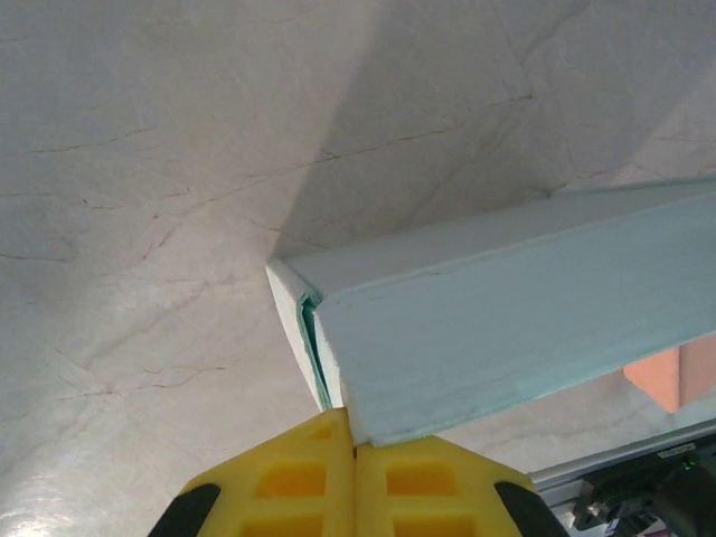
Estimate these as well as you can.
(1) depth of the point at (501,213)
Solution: 8.3 inches
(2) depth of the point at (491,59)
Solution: 7.4 inches
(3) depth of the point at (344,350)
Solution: 3.5 inches
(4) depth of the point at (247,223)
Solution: 7.4 inches
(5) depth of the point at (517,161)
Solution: 8.5 inches
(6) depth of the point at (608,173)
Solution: 9.3 inches
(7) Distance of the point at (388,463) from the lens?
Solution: 2.7 inches
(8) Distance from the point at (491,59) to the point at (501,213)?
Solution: 2.7 inches
